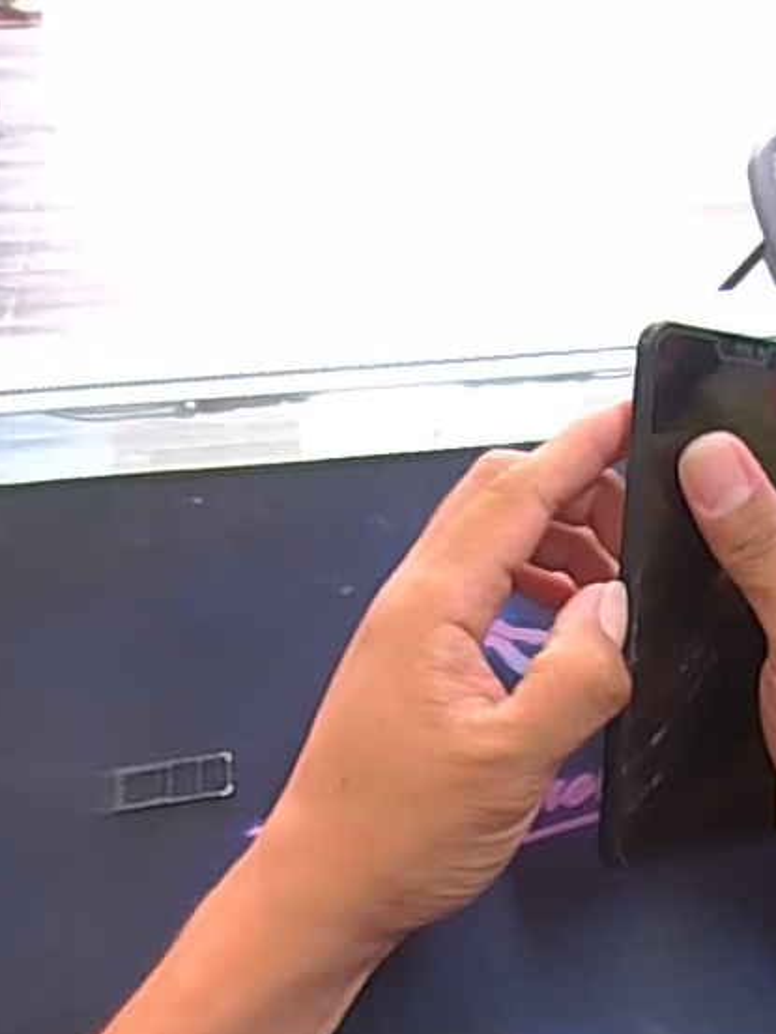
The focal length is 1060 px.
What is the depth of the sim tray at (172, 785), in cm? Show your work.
Endpoints: (110, 791), (234, 772)
Actual size ~ 4.2 cm
Size in the image = sqrt((234 - 110)**2 + (791 - 772)**2) = 125 px
Depth = focal length * actual size / size in the image = 1060 * 4.2 / 125 = 35.6 cm
